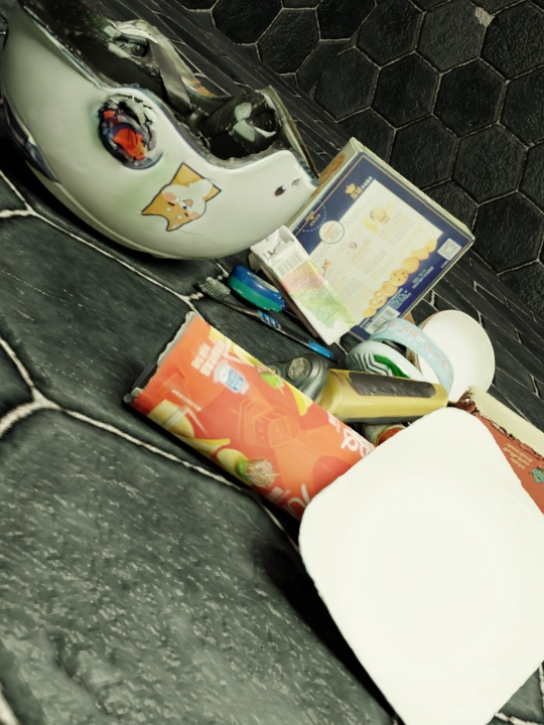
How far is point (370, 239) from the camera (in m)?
1.01
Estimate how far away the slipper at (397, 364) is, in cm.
91.2
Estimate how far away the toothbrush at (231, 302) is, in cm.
87.9
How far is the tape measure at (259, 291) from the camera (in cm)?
89.5
